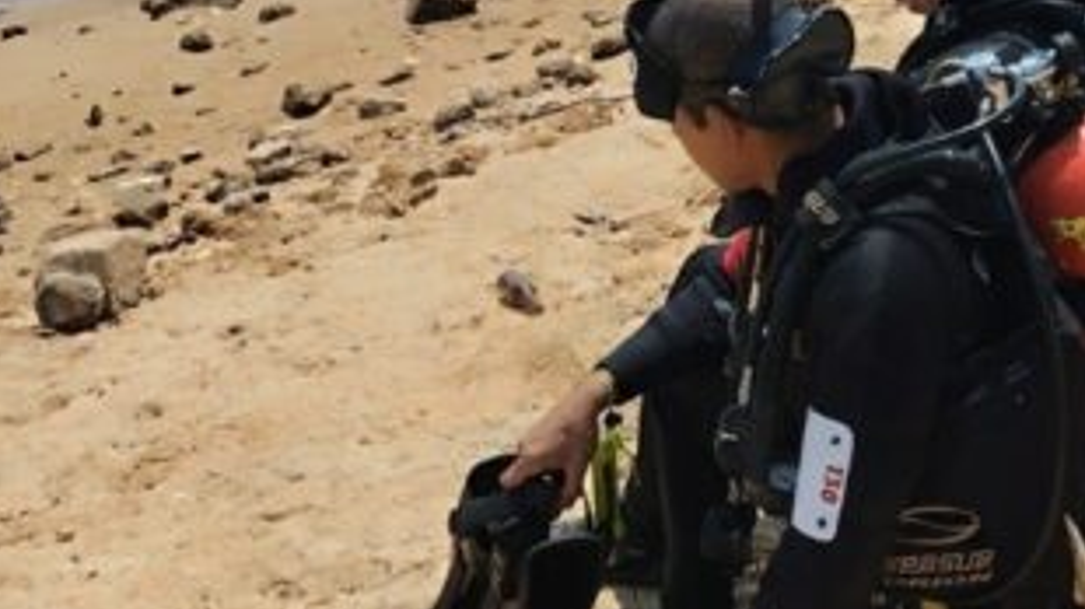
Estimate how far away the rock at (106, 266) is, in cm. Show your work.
Edges: (36, 269), (148, 269)
Physical size: about 37.8 cm
Apparent size = 148 - 36 = 112 px
Focal length: about 2470 px
Depth = focal length * physical size / apparent size = 2470 * 37.8 / 112 = 833.6 cm
